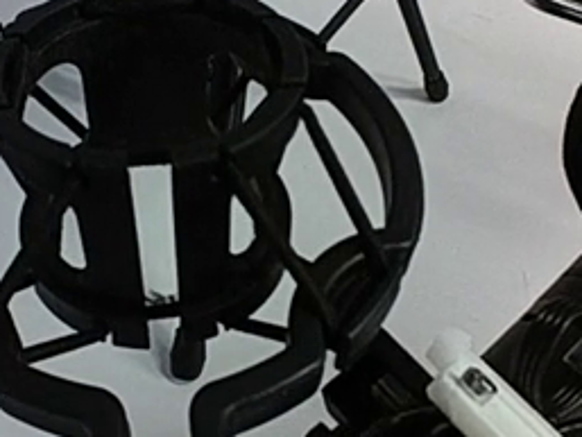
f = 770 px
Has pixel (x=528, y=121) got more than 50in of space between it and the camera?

No

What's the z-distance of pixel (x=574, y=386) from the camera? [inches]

7.5in

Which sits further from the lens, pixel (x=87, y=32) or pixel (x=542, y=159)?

Pixel (x=542, y=159)

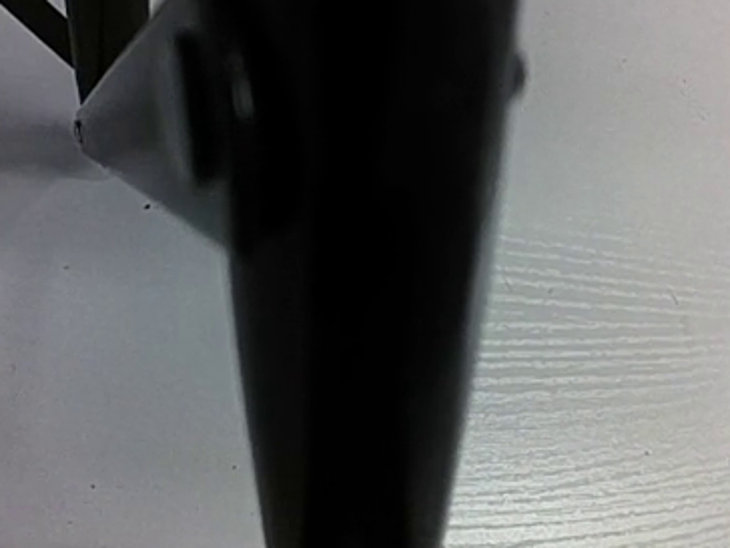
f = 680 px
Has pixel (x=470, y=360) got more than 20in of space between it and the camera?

No

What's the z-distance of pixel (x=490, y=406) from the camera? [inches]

7.0in

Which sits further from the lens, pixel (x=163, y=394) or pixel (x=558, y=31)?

Pixel (x=558, y=31)

